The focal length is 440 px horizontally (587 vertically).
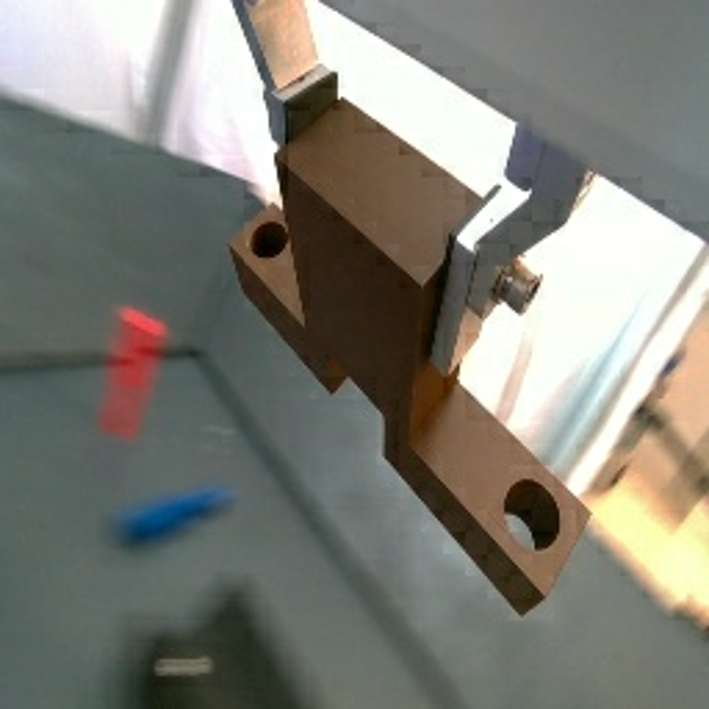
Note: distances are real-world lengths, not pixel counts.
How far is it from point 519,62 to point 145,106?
3.091ft

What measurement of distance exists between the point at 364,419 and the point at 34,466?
13.10 inches

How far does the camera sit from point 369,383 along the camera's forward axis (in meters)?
0.193

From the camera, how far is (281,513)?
476mm

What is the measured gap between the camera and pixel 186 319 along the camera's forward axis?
1.923ft

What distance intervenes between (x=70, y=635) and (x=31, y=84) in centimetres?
79.0

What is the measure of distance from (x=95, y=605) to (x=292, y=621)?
160 millimetres

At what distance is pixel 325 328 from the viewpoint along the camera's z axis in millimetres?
200

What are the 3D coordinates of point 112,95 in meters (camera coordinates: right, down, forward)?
(-0.446, -0.375, 0.819)

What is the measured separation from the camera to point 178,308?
0.577m

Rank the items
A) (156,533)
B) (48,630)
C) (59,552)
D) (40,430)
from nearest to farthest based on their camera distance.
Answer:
(48,630)
(59,552)
(156,533)
(40,430)

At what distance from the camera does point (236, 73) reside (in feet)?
2.461

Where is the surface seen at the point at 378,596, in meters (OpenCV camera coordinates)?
(0.034, 0.189, 0.455)

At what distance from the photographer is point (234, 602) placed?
34.2cm

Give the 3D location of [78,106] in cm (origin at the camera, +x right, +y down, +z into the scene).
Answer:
(-50.2, -35.4, 80.7)

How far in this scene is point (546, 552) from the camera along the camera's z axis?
0.568 ft

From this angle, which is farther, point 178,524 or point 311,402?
point 311,402

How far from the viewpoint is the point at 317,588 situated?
0.428 metres

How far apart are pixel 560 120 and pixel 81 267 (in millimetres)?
525

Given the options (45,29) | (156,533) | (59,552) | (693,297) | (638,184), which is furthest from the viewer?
(45,29)

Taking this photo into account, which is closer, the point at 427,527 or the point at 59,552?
the point at 59,552

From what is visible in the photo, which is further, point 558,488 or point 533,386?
point 533,386

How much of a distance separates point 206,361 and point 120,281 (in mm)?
135
